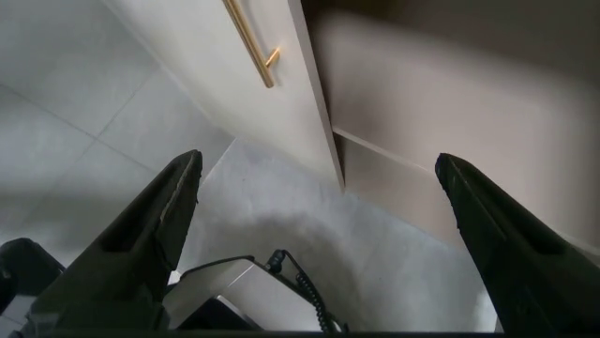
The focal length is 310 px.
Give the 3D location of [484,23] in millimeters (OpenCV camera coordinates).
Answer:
(305, -244, 502)

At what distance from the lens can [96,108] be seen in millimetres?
562

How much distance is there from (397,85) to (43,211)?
69.3 cm

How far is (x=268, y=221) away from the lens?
91.0 centimetres

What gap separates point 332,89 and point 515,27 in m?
0.306

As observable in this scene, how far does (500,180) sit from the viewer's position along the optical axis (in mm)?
413

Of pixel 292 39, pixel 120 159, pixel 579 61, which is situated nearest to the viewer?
pixel 292 39

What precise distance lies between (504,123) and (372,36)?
25.6 cm

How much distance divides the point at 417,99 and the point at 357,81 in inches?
4.05

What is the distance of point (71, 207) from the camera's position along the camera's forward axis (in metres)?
0.624

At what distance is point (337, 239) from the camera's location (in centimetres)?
83.3

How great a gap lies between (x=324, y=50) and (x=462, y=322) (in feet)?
2.143

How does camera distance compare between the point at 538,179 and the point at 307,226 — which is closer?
the point at 538,179

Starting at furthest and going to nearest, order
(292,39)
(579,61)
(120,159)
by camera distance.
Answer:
(120,159) → (579,61) → (292,39)

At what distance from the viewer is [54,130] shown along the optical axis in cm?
52.4

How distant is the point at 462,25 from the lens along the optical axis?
50.8 cm

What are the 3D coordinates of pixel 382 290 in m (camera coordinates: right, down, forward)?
(0.207, 0.298, 0.760)

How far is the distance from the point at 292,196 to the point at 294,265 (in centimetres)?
19.5

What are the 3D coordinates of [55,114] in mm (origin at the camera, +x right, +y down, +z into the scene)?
(-412, -96, 514)

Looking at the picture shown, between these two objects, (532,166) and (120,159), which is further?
(120,159)

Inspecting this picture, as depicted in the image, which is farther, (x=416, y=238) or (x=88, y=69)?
(x=416, y=238)

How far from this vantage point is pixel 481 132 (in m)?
0.443

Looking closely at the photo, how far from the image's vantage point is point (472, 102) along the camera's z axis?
1.518 ft
